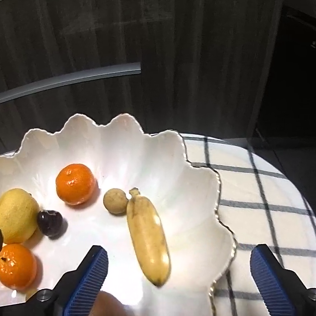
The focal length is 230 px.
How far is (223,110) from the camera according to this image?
801 millimetres

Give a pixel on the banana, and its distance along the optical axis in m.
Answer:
[148, 240], 0.193 m

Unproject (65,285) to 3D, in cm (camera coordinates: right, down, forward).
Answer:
(-3.8, 4.9, 7.6)

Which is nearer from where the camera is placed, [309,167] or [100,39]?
[309,167]

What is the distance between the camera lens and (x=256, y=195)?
25.5 cm

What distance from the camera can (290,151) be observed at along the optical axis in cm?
59.8

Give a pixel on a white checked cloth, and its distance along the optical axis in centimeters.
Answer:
(269,205), 24.4 centimeters

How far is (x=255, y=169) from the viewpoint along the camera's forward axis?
283 mm

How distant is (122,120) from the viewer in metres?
0.257

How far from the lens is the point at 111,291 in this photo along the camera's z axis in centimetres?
18.5

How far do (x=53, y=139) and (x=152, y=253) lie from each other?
0.181m

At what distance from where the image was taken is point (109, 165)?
27.0 cm

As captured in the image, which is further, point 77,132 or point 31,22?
point 31,22

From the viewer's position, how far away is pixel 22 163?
0.831ft

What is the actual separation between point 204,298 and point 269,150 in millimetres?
695

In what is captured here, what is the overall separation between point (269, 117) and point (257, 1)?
389mm

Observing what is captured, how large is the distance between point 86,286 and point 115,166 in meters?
0.191

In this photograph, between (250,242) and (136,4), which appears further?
(136,4)

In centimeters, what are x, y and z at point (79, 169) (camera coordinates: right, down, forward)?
(-8.5, 1.1, 24.2)

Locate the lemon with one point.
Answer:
(14, 214)
